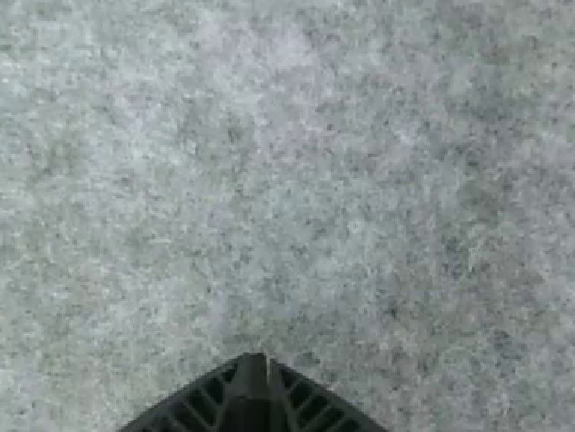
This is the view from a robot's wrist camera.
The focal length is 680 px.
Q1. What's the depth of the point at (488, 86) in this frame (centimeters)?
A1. approx. 15.2 cm

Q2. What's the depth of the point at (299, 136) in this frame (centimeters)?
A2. approx. 14.8 cm

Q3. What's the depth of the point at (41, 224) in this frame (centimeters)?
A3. approx. 14.1 cm

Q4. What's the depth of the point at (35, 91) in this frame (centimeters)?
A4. approx. 14.8 cm

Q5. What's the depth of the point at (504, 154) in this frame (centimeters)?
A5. approx. 14.9 cm

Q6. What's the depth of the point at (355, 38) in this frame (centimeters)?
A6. approx. 15.3 cm

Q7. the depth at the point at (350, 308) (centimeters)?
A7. approx. 14.0 cm

